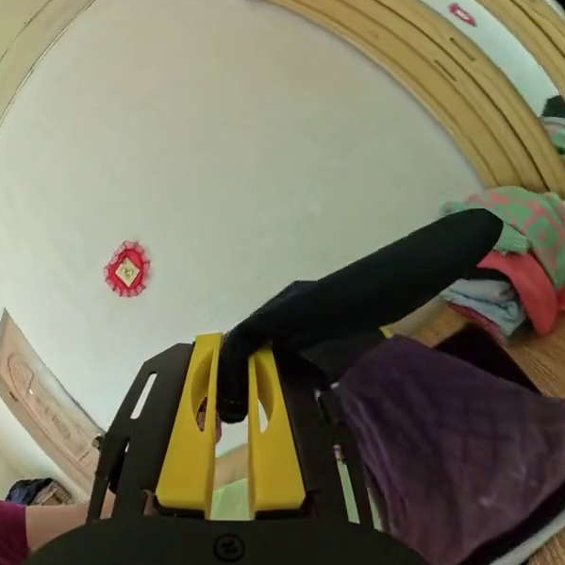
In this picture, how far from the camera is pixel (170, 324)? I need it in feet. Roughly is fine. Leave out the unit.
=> 5
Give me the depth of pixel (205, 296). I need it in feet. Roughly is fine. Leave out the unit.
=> 5
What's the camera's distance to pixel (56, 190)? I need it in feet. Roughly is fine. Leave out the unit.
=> 4
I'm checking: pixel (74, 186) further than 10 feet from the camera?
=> No.
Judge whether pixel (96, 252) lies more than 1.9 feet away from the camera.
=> Yes.
